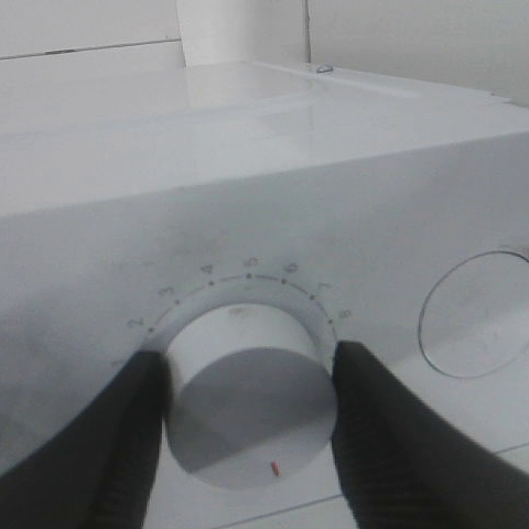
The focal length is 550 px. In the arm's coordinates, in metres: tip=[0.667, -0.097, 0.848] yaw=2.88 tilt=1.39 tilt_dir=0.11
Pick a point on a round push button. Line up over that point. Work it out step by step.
Round push button: at (479, 314)
Where the gripper would land: (259, 430)
Offset right in the image: about -0.018 m, after correcting for the viewing angle (in raw pixels, the point is right of the landing spot)
Offset up in the image: about 0.003 m
Image right, in the arm's axes = (cos(yaw), sin(yaw)) = (cos(2.88), sin(2.88)) = (-0.966, 0.259)
Image up, in the arm's axes = (-sin(yaw), cos(yaw)) = (-0.259, -0.966)
Move = offset right * image right + offset up * image up = -0.018 * (-0.966, 0.259) + 0.003 * (-0.259, -0.966) = (0.017, -0.008) m
Goal = tip + move = (0.667, -0.097) + (0.017, -0.008) = (0.684, -0.105) m
Length of the move = sqrt(0.017^2 + (-0.008)^2) = 0.019 m
Lined up to begin with (within 0.02 m)? 0.019 < 0.02, so yes
